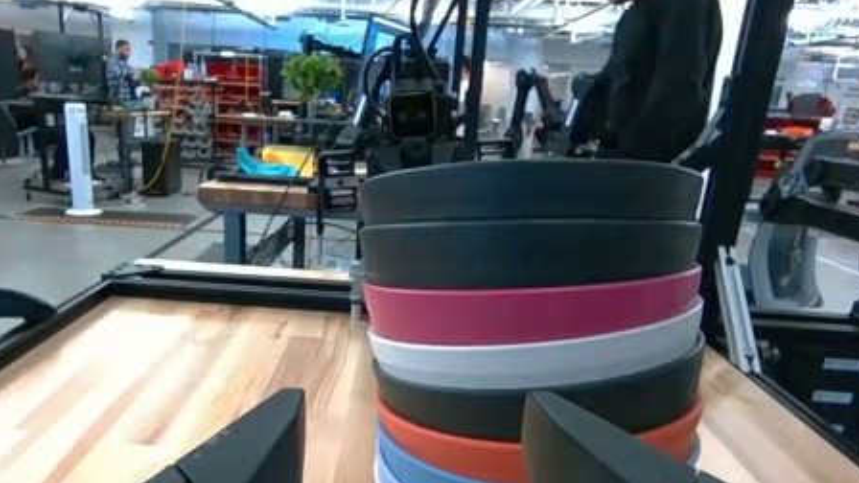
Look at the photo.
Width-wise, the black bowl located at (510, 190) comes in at 19 mm.
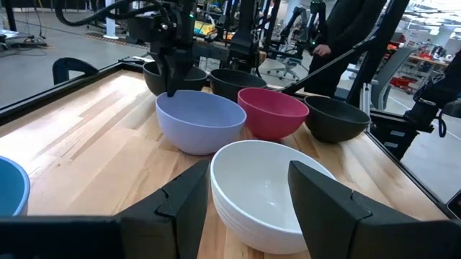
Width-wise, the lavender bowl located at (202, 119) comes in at 126 mm.
